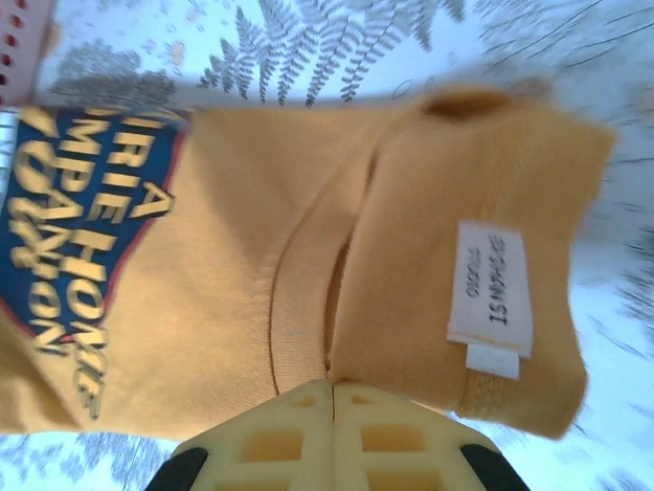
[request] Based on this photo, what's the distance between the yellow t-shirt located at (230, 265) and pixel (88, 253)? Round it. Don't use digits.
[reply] eight centimetres
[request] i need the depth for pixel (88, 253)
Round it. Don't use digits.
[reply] nineteen centimetres
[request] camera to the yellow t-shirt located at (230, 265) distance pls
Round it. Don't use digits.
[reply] sixteen centimetres
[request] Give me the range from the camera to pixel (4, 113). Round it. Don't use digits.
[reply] twenty-two centimetres
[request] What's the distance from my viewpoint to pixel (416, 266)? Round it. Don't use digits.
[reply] twelve centimetres
